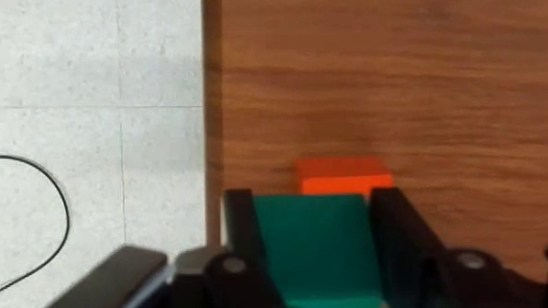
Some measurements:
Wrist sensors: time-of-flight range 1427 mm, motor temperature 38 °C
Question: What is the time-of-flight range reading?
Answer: The time-of-flight range reading is 1427 mm.

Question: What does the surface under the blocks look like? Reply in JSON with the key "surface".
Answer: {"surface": "brown wood grain"}

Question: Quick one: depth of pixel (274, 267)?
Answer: Maybe 6.3 in.

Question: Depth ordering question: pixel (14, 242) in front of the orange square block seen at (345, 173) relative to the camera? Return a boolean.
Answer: false

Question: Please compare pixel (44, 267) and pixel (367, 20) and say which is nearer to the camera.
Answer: I'd say pixel (367, 20).

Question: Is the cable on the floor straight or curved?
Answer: The cable on the floor is curved.

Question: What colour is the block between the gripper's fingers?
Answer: The block between the gripper's fingers is green.

